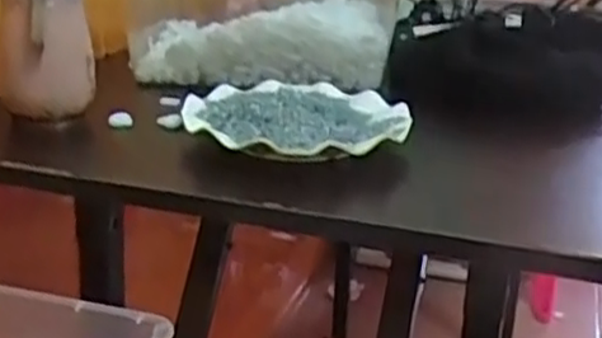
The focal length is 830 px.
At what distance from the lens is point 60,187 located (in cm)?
62.8

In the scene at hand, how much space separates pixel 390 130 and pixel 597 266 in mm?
226

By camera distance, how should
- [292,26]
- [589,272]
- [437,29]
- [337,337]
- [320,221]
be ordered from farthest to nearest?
[337,337] > [437,29] > [292,26] > [320,221] > [589,272]

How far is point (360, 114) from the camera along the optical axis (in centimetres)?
74.2

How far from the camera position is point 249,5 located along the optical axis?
1276 millimetres

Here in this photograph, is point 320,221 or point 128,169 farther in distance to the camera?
point 128,169

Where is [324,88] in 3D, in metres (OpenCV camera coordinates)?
(0.022, -0.074, 0.762)

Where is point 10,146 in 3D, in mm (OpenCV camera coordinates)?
(-247, -19, 717)

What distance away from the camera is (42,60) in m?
0.672

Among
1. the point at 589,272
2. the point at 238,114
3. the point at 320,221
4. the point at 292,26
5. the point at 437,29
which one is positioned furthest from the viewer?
the point at 437,29

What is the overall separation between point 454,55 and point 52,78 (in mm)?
456

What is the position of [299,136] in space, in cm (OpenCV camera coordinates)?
(-0.1, -2.5, 63.9)

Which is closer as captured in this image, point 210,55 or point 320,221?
point 320,221

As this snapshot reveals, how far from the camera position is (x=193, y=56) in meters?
0.859

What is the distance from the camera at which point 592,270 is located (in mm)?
500

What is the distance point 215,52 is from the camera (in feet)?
2.822

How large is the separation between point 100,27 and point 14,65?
0.314 meters

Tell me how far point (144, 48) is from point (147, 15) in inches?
9.50

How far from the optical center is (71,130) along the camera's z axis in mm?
725

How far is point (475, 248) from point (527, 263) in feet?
0.119

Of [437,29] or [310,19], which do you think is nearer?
[310,19]

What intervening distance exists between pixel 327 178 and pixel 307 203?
42 mm

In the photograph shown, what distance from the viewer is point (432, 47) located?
0.951 metres
